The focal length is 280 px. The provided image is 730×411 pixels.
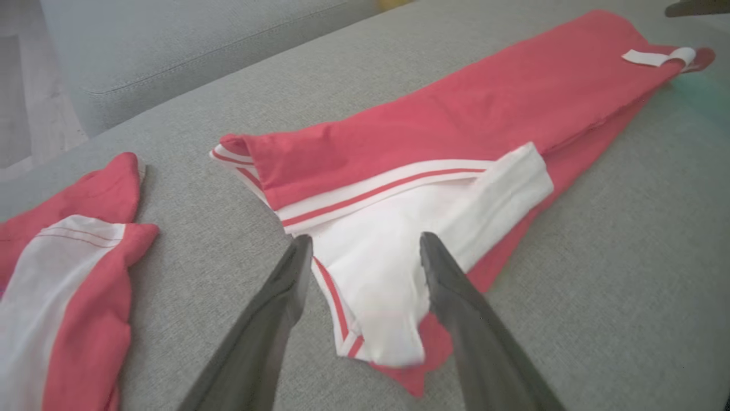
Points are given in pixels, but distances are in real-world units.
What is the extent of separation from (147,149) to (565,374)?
0.330m

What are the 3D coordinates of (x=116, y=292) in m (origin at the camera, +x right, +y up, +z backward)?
(-0.131, -0.039, -0.142)

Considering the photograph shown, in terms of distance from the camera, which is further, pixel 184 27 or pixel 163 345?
pixel 184 27

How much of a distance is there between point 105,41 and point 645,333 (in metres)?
0.684

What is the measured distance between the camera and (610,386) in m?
0.139

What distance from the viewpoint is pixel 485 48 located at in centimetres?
28.8

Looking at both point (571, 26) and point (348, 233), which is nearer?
point (348, 233)

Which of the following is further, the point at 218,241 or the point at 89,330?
the point at 218,241

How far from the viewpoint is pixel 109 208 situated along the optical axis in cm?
18.1

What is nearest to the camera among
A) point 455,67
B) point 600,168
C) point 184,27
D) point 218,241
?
point 218,241

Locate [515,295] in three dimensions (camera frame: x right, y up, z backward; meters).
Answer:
(0.085, -0.044, -0.156)

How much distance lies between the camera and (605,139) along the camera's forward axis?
0.208 meters

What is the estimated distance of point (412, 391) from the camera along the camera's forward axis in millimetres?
129

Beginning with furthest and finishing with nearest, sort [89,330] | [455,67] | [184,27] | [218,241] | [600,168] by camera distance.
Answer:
[184,27] > [455,67] > [600,168] > [218,241] > [89,330]

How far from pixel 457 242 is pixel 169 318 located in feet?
0.519

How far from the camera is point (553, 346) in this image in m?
0.145

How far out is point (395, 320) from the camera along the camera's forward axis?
0.123 metres

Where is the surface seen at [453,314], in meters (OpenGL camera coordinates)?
(0.024, -0.027, -0.077)

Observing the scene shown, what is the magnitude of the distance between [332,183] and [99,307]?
0.447 ft

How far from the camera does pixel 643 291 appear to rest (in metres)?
0.162

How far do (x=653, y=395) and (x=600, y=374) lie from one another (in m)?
0.034

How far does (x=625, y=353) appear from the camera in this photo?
146 millimetres

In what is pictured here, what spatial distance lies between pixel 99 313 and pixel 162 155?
135 millimetres
